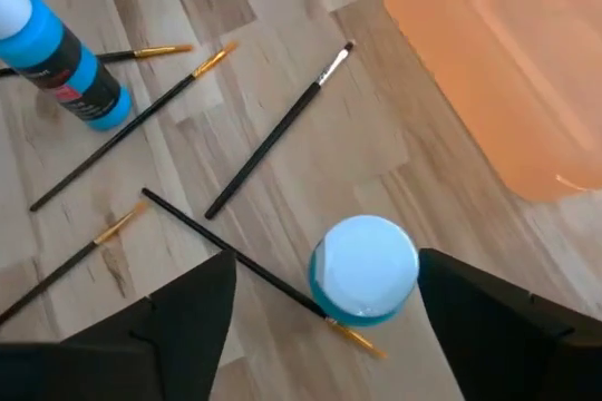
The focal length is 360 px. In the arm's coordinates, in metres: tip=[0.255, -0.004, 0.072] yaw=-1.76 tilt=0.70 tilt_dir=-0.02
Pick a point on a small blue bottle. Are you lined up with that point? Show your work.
Small blue bottle: pixel (22, 33)
Going straight down, the gripper lands at: (334, 262)
Gap right in the image ~ -0.135 m
Gap up in the image ~ 0.103 m
Image right, in the arm's axes = (cos(yaw), sin(yaw)) = (cos(-1.76), sin(-1.76)) = (-0.188, -0.982)
Image up, in the arm's axes = (-sin(yaw), cos(yaw)) = (0.982, -0.188)
Move = gap right * image right + gap up * image up = -0.135 * (-0.188, -0.982) + 0.103 * (0.982, -0.188) = (0.127, 0.113) m
Target = tip + move = (0.255, -0.004) + (0.127, 0.113) = (0.382, 0.109) m
Distance to move = sqrt(0.127**2 + 0.113**2) = 0.170 m
Lined up (within 0.02 m)? 0.170 >= 0.02, so no
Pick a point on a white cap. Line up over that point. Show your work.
White cap: pixel (3, 23)
Going straight down, the gripper lands at: (334, 262)
Gap right in the image ~ -0.137 m
Gap up in the image ~ 0.102 m
Image right, in the arm's axes = (cos(yaw), sin(yaw)) = (cos(-1.76), sin(-1.76)) = (-0.188, -0.982)
Image up, in the arm's axes = (-sin(yaw), cos(yaw)) = (0.982, -0.188)
Move = gap right * image right + gap up * image up = -0.137 * (-0.188, -0.982) + 0.102 * (0.982, -0.188) = (0.126, 0.115) m
Target = tip + move = (0.255, -0.004) + (0.126, 0.115) = (0.381, 0.111) m
Distance to move = sqrt(0.126**2 + 0.115**2) = 0.171 m
Lined up before the move (within 0.02 m)? 0.171 >= 0.02, so no
